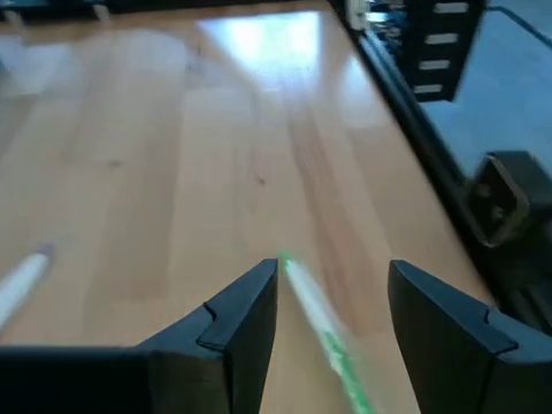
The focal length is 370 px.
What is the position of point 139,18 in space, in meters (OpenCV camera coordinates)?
(-0.179, -0.248, 0.501)

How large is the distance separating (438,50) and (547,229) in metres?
0.485

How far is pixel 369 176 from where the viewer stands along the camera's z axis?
0.282 meters

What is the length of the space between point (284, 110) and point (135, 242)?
178 mm

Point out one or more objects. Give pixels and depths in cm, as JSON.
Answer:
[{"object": "green toothbrush", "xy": [317, 328], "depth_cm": 19.6}]

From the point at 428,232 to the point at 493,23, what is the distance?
9.250 ft

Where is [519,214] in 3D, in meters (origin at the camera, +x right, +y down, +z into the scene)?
(0.131, 0.004, 0.191)

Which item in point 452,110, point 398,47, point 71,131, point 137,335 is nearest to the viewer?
point 137,335

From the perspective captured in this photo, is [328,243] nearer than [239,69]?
Yes

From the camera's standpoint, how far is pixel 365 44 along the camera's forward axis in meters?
0.421

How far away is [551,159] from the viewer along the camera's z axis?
4.859 feet

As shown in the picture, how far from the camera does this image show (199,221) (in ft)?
0.853

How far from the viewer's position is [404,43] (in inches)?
22.38

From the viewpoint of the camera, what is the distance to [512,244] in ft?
0.677

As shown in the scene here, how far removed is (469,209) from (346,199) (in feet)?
0.268

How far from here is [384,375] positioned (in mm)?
185

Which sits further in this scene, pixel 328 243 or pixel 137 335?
pixel 328 243

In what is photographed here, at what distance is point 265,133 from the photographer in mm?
323
